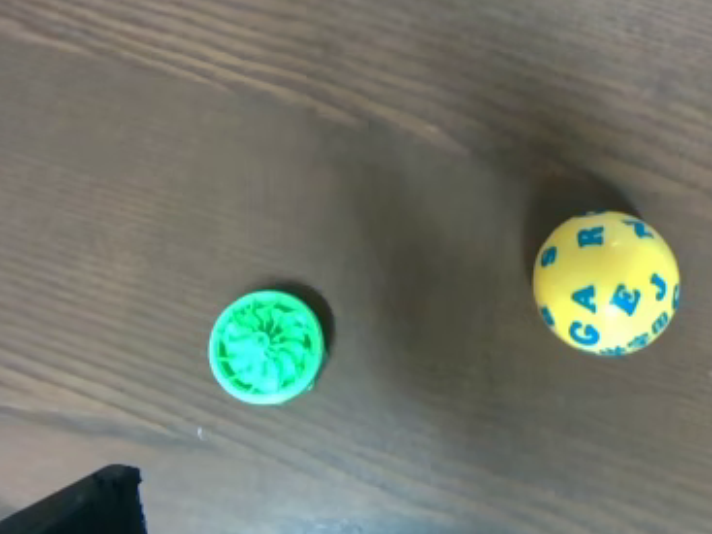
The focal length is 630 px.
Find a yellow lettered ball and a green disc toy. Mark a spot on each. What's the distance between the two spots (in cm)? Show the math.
Yellow lettered ball: at (606, 261), depth ≈ 26.3 cm
Green disc toy: at (264, 352), depth ≈ 28.6 cm
Difference across the image ≈ 15.4 cm
Depth difference = 28.6 − 26.3 = 2.3 cm
Total distance = √(difference across the image² + depth difference²) = √(15.4² + 2.3²) = 15.6 cm
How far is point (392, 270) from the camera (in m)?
0.32
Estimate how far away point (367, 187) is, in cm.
33.3
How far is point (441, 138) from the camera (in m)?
0.34
